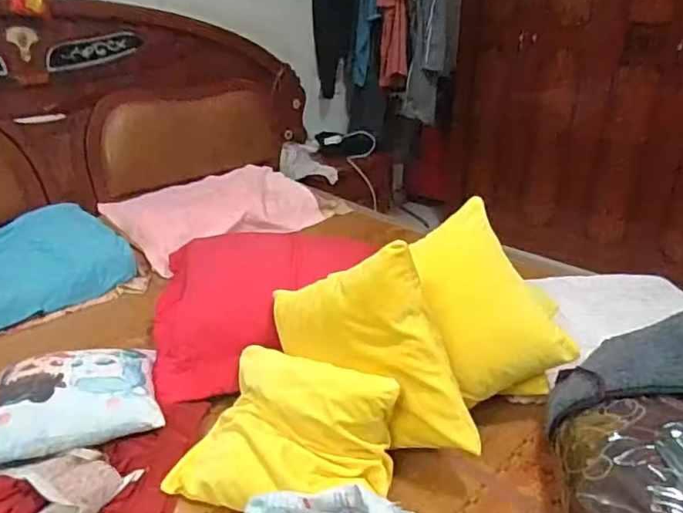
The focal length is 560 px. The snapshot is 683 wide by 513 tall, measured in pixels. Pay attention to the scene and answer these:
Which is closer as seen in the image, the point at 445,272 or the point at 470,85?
the point at 445,272

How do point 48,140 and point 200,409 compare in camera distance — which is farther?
point 48,140

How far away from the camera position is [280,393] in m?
0.954

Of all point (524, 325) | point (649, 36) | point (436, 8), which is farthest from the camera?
point (436, 8)

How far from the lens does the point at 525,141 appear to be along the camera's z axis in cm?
252.9

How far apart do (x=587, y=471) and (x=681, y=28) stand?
178.3 centimetres

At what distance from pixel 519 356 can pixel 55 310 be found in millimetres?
1120

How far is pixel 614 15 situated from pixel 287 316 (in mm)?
1854

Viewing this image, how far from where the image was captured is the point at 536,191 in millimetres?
2551

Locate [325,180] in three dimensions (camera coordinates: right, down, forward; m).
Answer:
(-0.061, -0.303, 2.258)

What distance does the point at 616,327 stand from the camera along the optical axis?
3.971 ft

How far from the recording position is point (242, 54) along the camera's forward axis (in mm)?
2244

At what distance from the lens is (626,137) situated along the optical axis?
2224 mm

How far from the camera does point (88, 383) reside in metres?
1.001

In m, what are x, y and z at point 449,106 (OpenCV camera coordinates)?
(0.522, -0.717, 2.714)

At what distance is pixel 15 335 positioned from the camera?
4.362 ft

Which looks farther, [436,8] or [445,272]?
[436,8]

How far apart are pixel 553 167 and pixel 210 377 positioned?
1917 mm

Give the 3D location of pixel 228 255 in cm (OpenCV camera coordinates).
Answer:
(-25.8, -0.1, 129.9)

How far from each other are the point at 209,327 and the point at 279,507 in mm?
470

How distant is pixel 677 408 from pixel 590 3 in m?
1.906

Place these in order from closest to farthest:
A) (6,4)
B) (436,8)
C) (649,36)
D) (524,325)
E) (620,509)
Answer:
(620,509) → (524,325) → (6,4) → (649,36) → (436,8)

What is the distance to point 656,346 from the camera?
0.864 m
